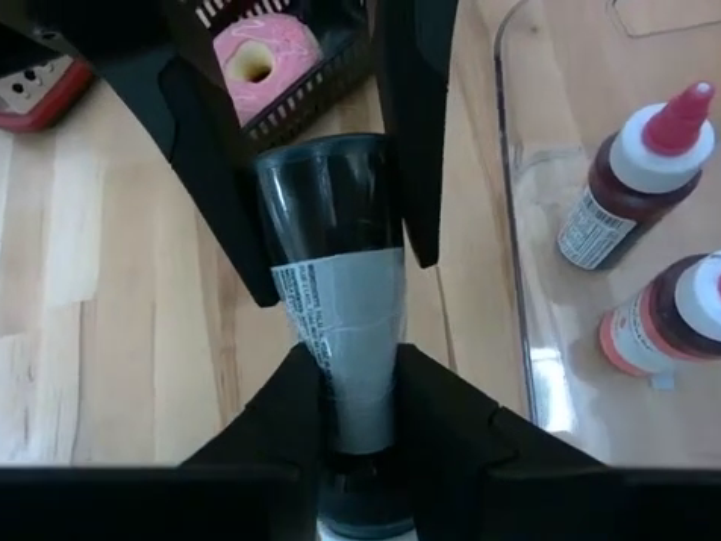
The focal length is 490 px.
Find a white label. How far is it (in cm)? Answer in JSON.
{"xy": [594, 232], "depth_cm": 20.8}
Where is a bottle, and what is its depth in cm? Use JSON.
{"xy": [715, 303], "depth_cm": 14.2}
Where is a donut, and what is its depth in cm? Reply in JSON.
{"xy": [268, 50], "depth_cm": 30.4}
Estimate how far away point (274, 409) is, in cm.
7.3
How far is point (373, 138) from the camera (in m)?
0.090
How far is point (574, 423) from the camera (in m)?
0.229
